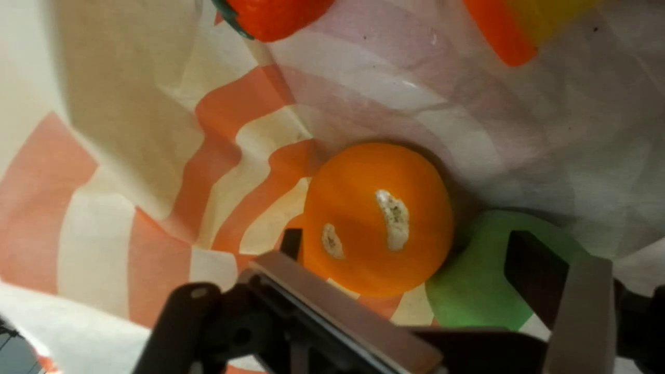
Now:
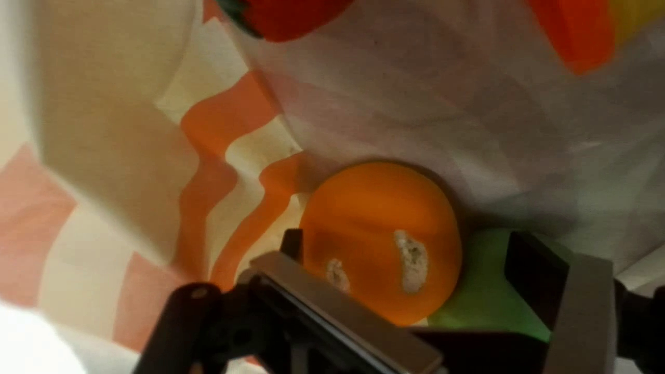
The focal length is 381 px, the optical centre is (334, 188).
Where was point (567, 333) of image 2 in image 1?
on the gripper
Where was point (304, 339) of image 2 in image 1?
on the gripper
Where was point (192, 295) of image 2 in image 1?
on the gripper
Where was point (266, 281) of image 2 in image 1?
on the gripper
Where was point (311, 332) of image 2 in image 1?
on the gripper
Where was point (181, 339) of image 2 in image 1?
on the gripper
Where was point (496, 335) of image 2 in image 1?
on the gripper
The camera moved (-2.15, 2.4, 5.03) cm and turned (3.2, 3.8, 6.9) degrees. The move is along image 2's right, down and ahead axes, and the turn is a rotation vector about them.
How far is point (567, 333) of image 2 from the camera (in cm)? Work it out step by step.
Same point in image 1: it moves with the camera, so can't triangulate
Depth by eye ≈ 8.5 cm
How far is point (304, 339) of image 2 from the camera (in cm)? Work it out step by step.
Same point in image 1: it moves with the camera, so can't triangulate
Depth by eye ≈ 9.2 cm
